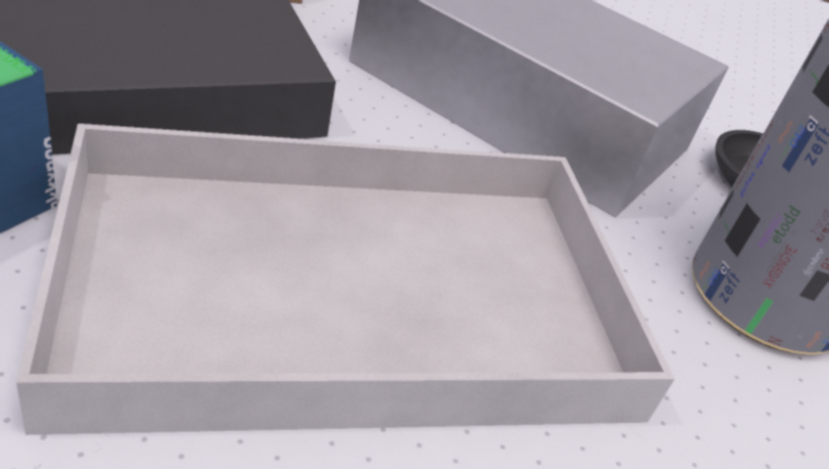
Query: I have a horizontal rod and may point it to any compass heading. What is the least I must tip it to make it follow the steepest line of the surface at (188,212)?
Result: around 0 deg
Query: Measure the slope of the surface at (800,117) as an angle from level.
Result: around 90 deg
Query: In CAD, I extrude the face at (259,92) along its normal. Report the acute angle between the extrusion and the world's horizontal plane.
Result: around 0 deg
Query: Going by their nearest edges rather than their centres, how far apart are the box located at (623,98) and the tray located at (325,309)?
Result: around 13 mm
